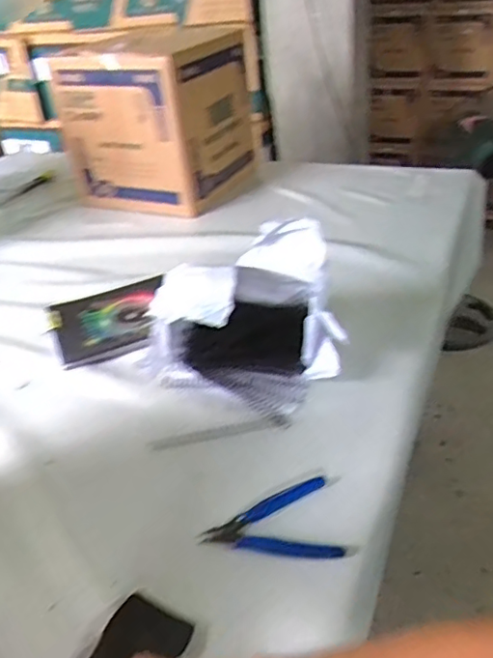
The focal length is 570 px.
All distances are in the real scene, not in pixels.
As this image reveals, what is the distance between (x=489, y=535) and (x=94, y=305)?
1076 mm

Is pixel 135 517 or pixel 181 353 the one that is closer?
pixel 135 517

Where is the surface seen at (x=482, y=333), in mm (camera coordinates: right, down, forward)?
(839, 17, 2009)

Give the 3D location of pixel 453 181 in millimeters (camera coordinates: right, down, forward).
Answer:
(398, -283, 1083)

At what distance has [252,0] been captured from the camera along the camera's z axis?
155.3 centimetres

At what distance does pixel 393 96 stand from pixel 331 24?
2.554 feet

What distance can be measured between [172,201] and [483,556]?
3.423ft

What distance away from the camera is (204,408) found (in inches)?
24.94

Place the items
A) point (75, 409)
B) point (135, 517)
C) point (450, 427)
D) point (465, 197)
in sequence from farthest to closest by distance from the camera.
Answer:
1. point (450, 427)
2. point (465, 197)
3. point (75, 409)
4. point (135, 517)

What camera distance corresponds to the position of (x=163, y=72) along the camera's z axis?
0.94 m

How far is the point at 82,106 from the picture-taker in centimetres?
103.8

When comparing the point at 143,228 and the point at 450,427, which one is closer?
the point at 143,228

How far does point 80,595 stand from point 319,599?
19.9cm

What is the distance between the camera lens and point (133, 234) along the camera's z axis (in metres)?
1.13

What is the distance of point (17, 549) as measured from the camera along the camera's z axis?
0.54 meters

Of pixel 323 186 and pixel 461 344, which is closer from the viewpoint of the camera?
pixel 323 186

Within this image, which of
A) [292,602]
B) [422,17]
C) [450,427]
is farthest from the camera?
[422,17]

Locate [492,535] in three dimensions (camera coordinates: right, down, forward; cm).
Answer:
(58.2, 48.8, 134.5)

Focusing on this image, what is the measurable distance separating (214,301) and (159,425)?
145mm

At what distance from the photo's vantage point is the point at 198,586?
0.47m

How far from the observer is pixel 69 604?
478 millimetres

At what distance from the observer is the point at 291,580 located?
0.46 meters

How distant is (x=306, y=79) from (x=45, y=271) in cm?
99.6
